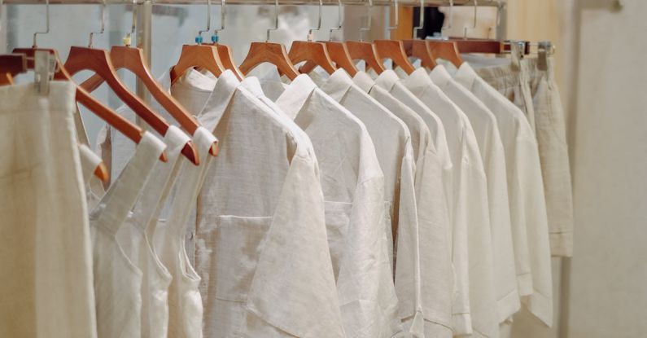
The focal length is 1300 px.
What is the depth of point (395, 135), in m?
2.457
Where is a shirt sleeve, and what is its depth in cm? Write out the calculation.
Location: (536, 231)
Opposite edges: (526, 138), (546, 324)
Size in pixels = sqrt((546 - 526)^2 + (324 - 138)^2) = 187 px
True size ≈ 41.8 cm
Distance = focal length * true size / size in pixels = 1300 * 41.8 / 187 = 290.6 cm
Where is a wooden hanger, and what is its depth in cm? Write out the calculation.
Location: (147, 78)
Opposite edges: (110, 55), (216, 145)
Size in pixels = sqrt((216 - 110)^2 + (145 - 55)^2) = 139 px
True size ≈ 23.2 cm
Distance = focal length * true size / size in pixels = 1300 * 23.2 / 139 = 217.0 cm
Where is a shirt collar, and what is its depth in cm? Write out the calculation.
Location: (219, 100)
Opposite edges: (205, 127), (233, 72)
Size in pixels = sqrt((233 - 205)^2 + (127 - 72)^2) = 62 px
True size ≈ 10.4 cm
Distance = focal length * true size / size in pixels = 1300 * 10.4 / 62 = 218.1 cm
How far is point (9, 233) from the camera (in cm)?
186.3
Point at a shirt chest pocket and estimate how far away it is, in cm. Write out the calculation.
Location: (238, 254)
Opposite edges: (226, 300), (246, 217)
Size in pixels = sqrt((246 - 226)^2 + (300 - 217)^2) = 85 px
True size ≈ 14.7 cm
Distance = focal length * true size / size in pixels = 1300 * 14.7 / 85 = 224.8 cm
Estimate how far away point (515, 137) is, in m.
2.842
